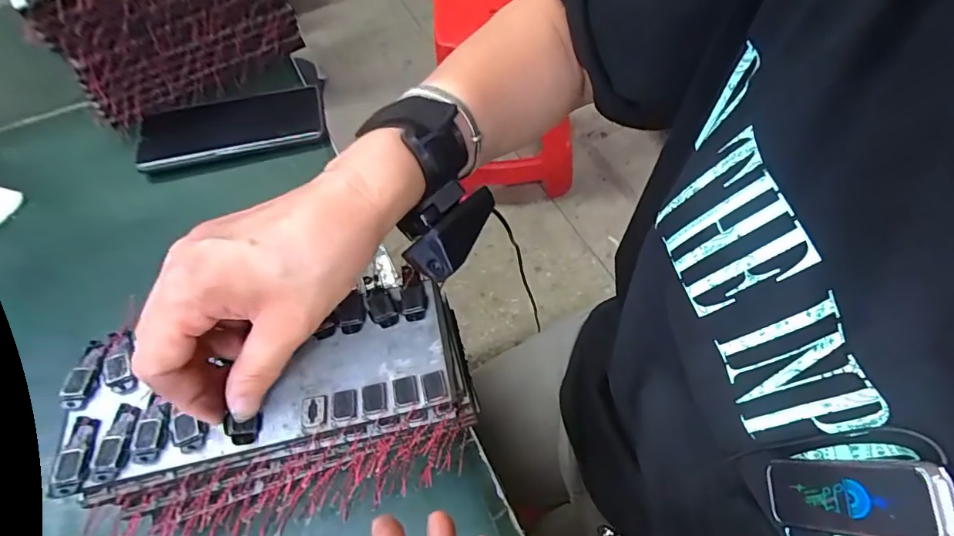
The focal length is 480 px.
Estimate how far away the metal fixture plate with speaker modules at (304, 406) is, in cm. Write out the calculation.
Edge pixels: (63, 429), (458, 332)
Actual size ≈ 22.8 cm
Size in pixels = √((458 - 63)² + (429 - 332)²) = 407 px
Depth = focal length · actual size / size in pixels = 480 · 22.8 / 407 = 26.9 cm
